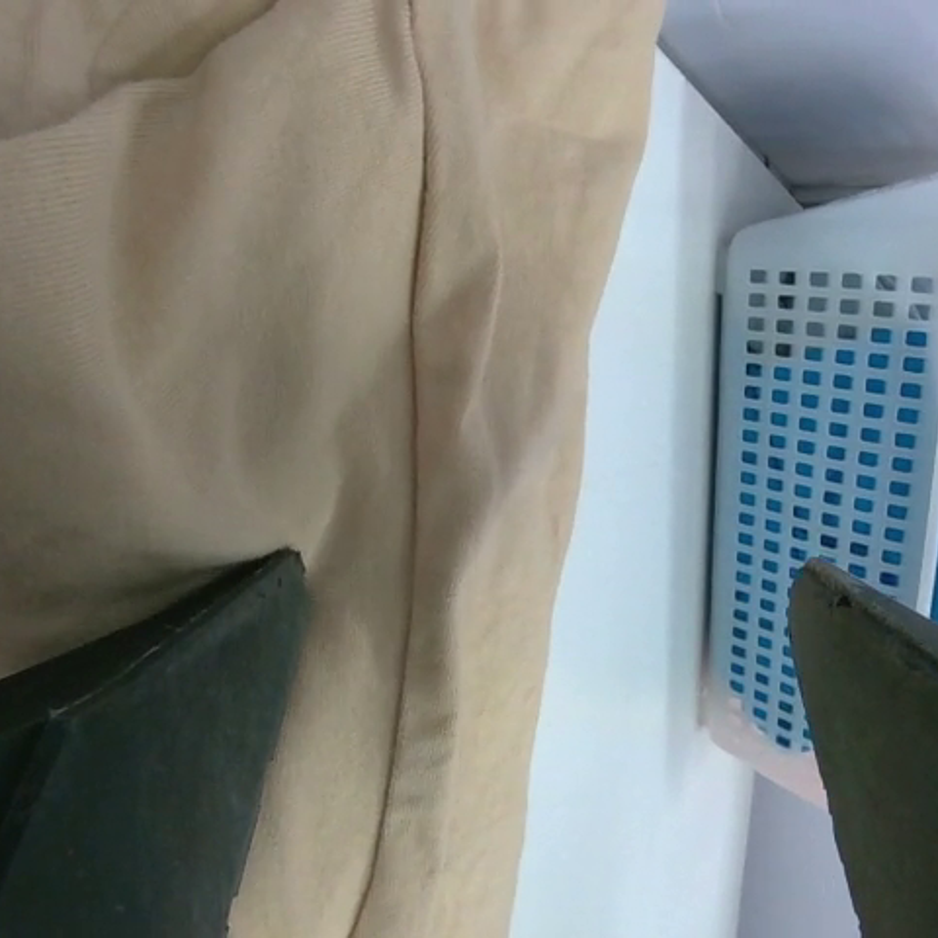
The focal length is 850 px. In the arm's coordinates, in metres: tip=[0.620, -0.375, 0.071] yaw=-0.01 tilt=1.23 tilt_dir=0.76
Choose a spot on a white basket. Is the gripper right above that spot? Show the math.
White basket: pixel (847, 292)
Where the gripper would land: (387, 557)
Error right in the image ~ 0.239 m
Error up in the image ~ 0.061 m
Image right, in the arm's axes = (cos(yaw), sin(yaw)) = (cos(-0.01), sin(-0.01)) = (1.000, -0.010)
Image up, in the arm's axes = (-sin(yaw), cos(yaw)) = (0.010, 1.000)
Move = error right * image right + error up * image up = 0.239 * (1.000, -0.010) + 0.061 * (0.010, 1.000) = (0.240, 0.059) m
Target = tip + move = (0.620, -0.375) + (0.240, 0.059) = (0.860, -0.316) m
Distance to move = sqrt(0.240**2 + 0.059**2) = 0.247 m
Lined up (within 0.02 m)? 0.247 >= 0.02, so no
